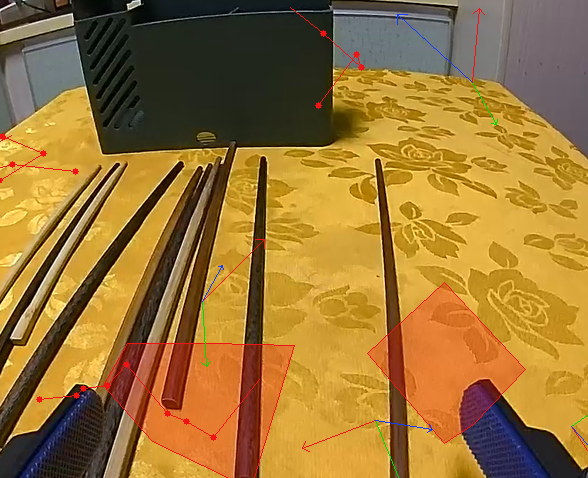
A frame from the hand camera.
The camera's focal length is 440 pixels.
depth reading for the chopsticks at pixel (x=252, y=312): 20.1 cm.
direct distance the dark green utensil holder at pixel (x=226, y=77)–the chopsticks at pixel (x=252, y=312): 20.9 cm.
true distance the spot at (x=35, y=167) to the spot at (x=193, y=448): 33.4 cm.
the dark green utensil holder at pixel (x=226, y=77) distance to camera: 32.7 cm.
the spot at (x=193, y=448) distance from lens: 14.5 cm.
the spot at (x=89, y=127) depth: 44.1 cm.
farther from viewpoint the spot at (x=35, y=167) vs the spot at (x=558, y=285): The spot at (x=35, y=167).
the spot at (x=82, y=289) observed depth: 21.0 cm.
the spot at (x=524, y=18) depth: 67.3 cm.
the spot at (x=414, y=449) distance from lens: 14.3 cm.
